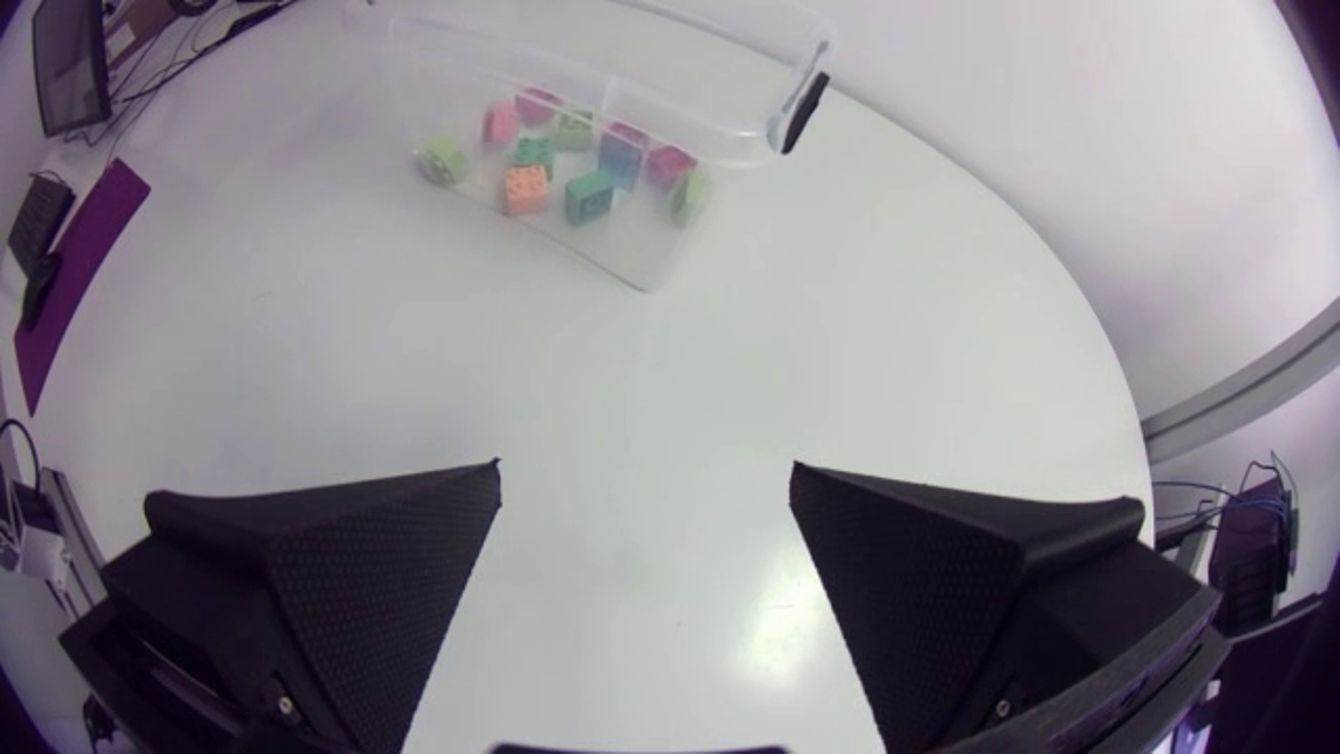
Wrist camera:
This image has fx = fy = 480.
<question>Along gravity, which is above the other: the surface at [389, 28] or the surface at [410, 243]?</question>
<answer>the surface at [389, 28]</answer>
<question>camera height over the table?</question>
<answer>~29.4 cm</answer>
